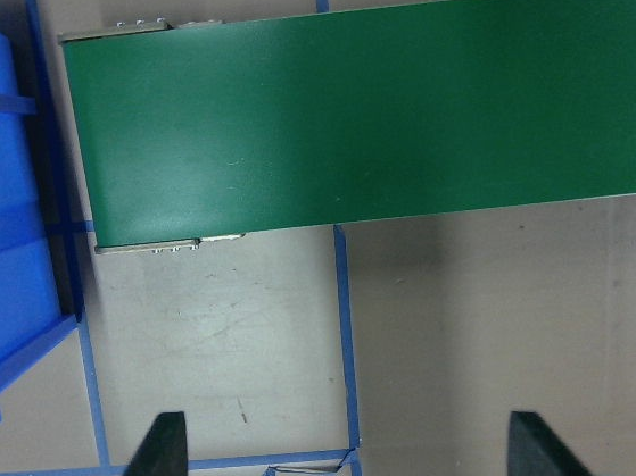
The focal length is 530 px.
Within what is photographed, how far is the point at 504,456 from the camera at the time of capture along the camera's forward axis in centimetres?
50.4

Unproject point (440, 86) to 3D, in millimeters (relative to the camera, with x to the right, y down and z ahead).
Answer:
(88, -109, 379)

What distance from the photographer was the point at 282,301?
0.475 metres

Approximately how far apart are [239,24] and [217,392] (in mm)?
320

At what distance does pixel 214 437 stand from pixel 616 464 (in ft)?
1.257

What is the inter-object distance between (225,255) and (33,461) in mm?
276

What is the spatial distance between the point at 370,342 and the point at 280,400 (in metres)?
0.100

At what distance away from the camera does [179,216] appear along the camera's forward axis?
1.285ft

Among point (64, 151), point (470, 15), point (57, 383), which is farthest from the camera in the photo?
point (57, 383)

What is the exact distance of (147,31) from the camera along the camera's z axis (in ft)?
1.210

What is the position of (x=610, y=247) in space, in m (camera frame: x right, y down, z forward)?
(0.259, 0.008, 0.470)

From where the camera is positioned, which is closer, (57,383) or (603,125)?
(603,125)

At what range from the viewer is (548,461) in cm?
12.1

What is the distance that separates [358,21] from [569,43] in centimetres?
15.0

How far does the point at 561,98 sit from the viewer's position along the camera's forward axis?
37.9 cm

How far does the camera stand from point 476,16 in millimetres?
371

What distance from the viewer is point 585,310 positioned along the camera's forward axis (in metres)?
0.480

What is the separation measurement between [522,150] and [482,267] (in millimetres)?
124

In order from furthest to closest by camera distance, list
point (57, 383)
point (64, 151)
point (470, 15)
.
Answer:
1. point (57, 383)
2. point (64, 151)
3. point (470, 15)

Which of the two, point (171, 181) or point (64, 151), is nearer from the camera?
point (171, 181)

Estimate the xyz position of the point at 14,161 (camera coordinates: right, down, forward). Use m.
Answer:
(-0.244, -0.061, 0.420)

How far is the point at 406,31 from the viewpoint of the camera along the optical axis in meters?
0.372

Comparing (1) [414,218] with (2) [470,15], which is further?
(1) [414,218]
